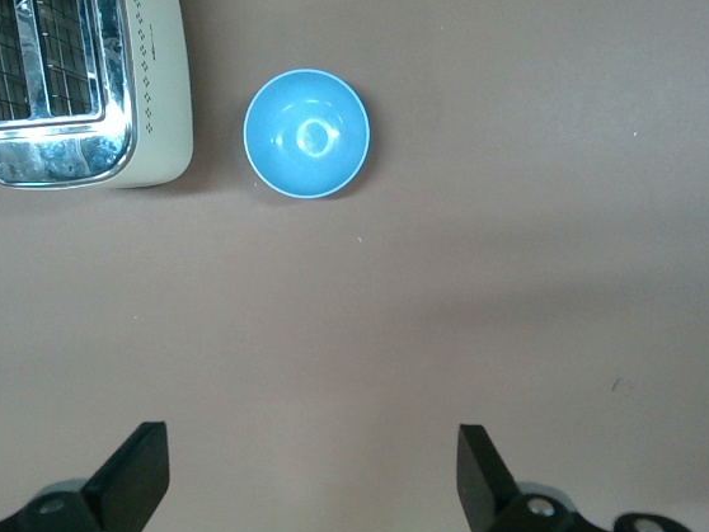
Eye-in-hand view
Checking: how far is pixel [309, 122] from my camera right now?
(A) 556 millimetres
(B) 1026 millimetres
(A) 556 millimetres
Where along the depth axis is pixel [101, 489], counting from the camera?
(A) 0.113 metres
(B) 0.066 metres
(A) 0.113 metres
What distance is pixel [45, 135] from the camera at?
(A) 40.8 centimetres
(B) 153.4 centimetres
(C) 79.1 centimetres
(A) 40.8 centimetres
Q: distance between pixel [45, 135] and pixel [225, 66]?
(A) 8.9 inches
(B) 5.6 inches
(A) 8.9 inches
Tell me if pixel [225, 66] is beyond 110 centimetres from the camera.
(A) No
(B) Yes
(A) No
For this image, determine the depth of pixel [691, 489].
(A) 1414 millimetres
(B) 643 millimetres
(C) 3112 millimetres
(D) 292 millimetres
(B) 643 millimetres
